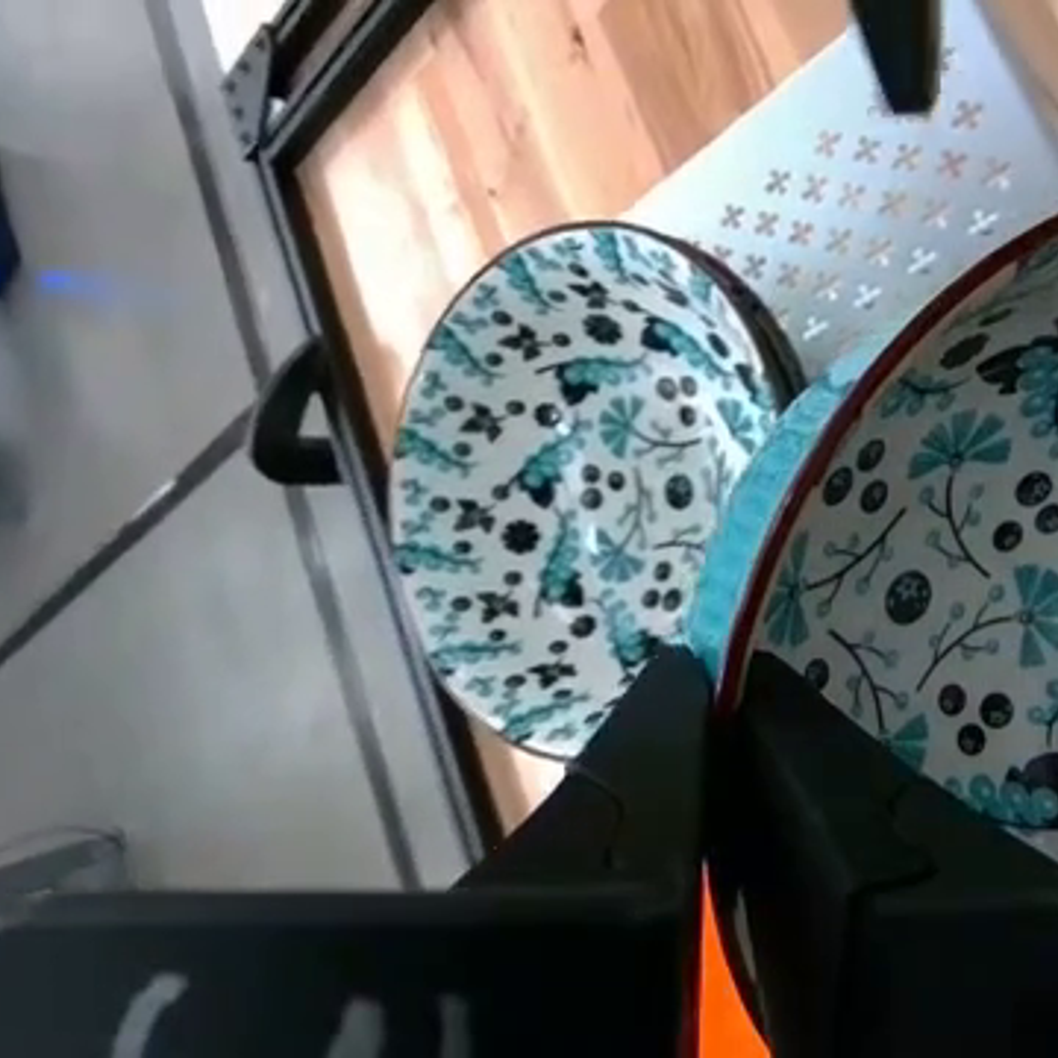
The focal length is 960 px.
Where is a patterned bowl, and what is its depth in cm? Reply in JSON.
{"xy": [606, 377], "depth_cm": 24.2}
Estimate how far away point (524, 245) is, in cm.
21.5
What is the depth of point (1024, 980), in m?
0.042
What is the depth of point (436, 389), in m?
0.244
